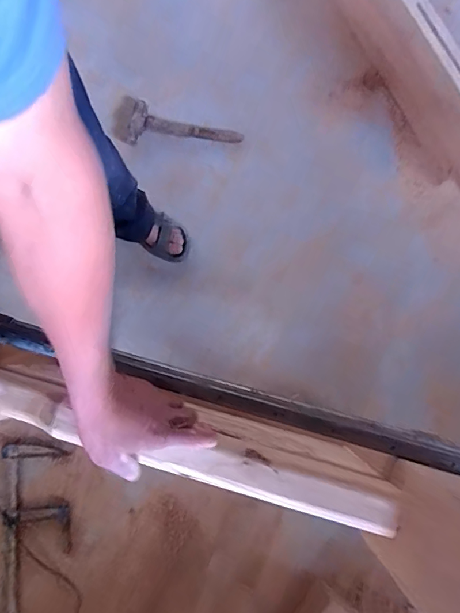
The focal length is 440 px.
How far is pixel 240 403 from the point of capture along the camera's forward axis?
0.563 meters

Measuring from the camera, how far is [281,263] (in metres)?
1.257

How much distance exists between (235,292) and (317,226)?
0.299 metres

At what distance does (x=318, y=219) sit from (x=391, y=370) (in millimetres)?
456

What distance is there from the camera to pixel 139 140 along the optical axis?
1.230 m

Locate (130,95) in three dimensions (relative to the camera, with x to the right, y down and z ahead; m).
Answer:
(-0.293, -0.627, 1.276)

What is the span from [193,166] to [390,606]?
1.223 meters

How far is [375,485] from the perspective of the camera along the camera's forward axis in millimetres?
516

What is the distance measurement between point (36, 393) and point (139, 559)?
74.7 centimetres

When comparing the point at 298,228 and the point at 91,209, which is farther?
the point at 298,228

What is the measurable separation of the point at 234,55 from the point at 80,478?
1.310 meters

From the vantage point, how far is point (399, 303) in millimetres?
1226

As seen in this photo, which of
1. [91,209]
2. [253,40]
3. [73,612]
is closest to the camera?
[91,209]

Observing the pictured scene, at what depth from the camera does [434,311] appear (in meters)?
1.209

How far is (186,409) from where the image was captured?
52.2 centimetres

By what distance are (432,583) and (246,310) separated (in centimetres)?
87.0

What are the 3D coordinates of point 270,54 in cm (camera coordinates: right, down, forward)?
(12.5, -77.1, 132.3)

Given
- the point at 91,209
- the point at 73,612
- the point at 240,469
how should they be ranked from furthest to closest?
the point at 73,612, the point at 240,469, the point at 91,209

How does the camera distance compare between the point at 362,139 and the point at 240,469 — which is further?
the point at 362,139

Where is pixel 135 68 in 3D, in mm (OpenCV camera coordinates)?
(-293, -741, 1332)

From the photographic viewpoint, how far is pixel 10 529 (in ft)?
3.689

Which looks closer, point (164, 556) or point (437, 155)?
point (164, 556)

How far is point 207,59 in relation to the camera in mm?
1348
